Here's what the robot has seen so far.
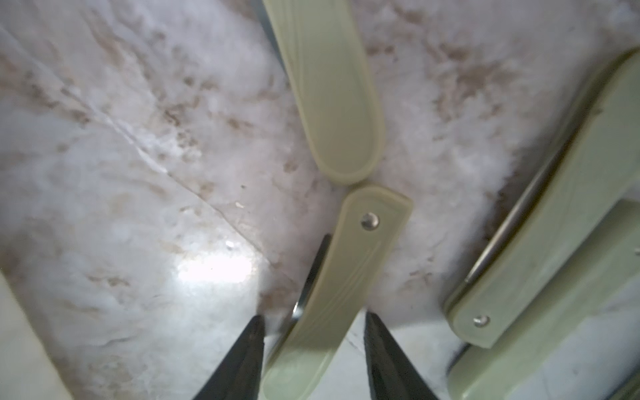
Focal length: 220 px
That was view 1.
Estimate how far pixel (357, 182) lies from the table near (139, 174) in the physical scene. The 3D distance between the table near (139, 174) and pixel (357, 182) comes to 2.9 in.
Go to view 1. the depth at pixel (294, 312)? The distance from the camera to pixel (294, 312) is 3.6 in.
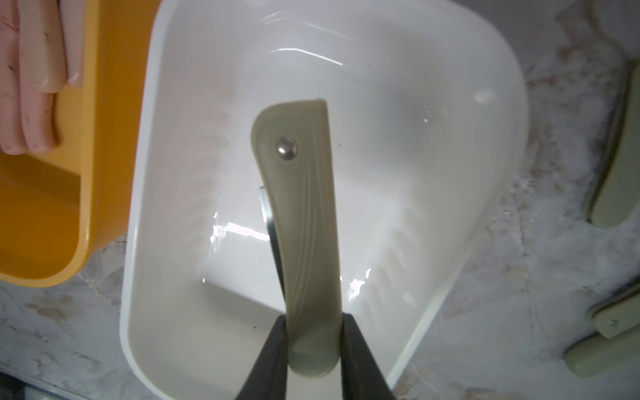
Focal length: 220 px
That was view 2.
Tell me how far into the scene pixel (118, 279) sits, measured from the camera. The range from the camera to pixel (118, 279) is 8.3 in.
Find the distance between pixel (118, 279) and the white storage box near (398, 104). The distance of pixel (118, 279) from the white storage box near (398, 104) is about 11.0 in.
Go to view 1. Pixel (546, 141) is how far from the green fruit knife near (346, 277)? A string stretched from the green fruit knife near (346, 277) to pixel (546, 141) would measure 3.1 in.
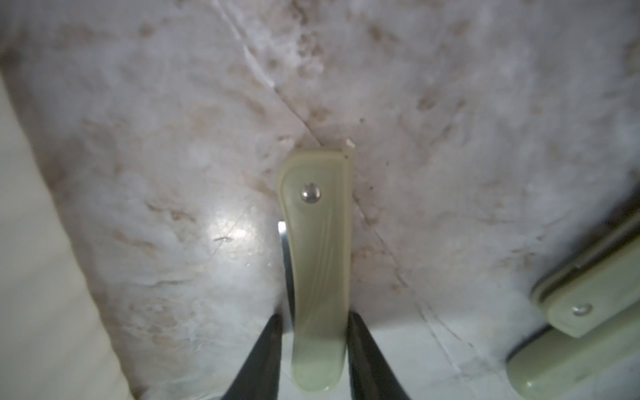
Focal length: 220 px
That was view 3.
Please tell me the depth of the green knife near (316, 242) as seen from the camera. In camera coordinates, the green knife near (316, 242) has a depth of 2.8 in.
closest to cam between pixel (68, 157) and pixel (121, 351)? Of pixel (68, 157) and pixel (121, 351), the one in front from the camera's view is pixel (68, 157).
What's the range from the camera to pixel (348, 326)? The distance between the lens and pixel (348, 326) is 3.6 in.
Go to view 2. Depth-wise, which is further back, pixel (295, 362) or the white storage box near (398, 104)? Given pixel (295, 362) and the white storage box near (398, 104), the farther one from the lens is the white storage box near (398, 104).
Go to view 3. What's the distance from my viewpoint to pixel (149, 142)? Pixel (149, 142) has a depth from the camera of 2.7 in.
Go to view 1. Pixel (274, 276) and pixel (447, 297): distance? A straight line from pixel (274, 276) to pixel (447, 297) would be 2.8 in long.
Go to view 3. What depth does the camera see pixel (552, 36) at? Pixel (552, 36) appears at a camera distance of 2.2 in.
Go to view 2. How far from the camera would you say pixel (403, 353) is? Looking through the camera, pixel (403, 353) is about 4.9 in away.
